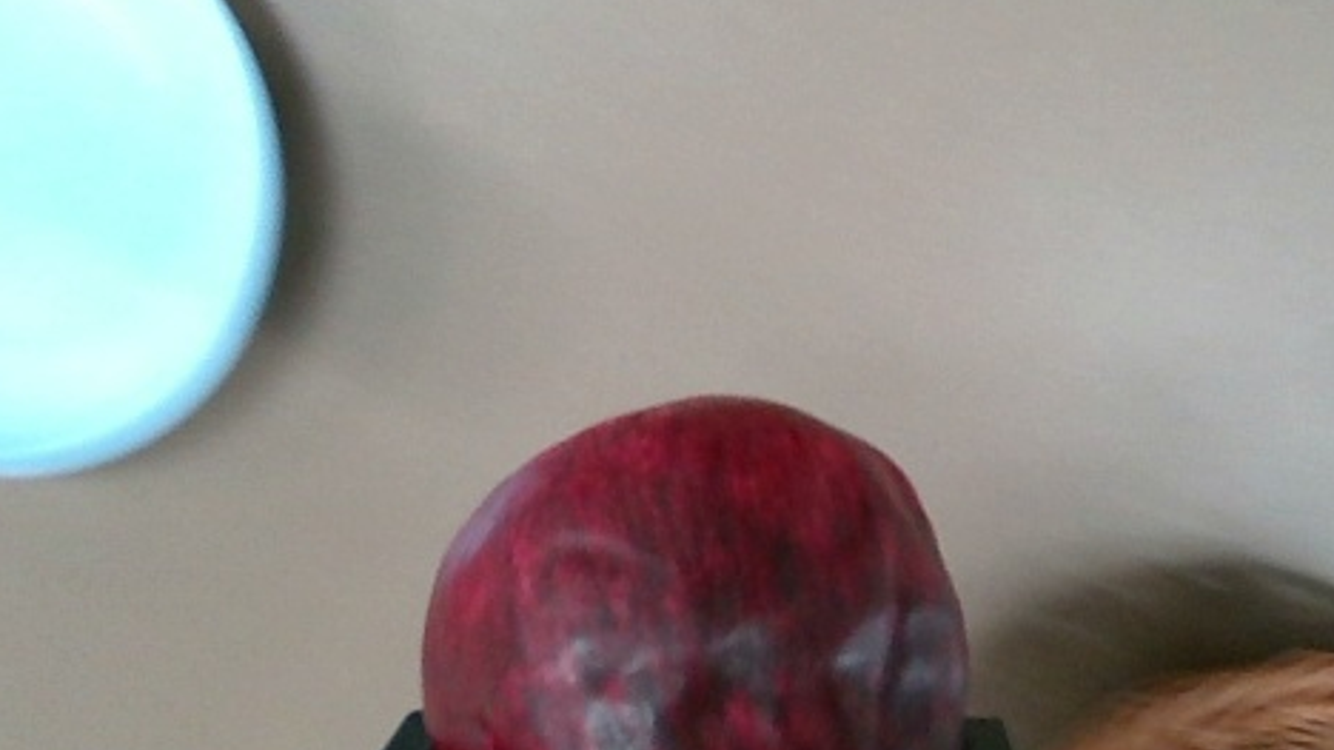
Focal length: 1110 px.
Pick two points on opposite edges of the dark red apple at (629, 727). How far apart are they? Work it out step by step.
Actual span ≈ 6.2 cm
Endpoints: (428, 727), (959, 727)
Span in the image = 959 − 428 = 531 px
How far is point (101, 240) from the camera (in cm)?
35.2
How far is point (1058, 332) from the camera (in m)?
0.370
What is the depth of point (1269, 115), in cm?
35.5
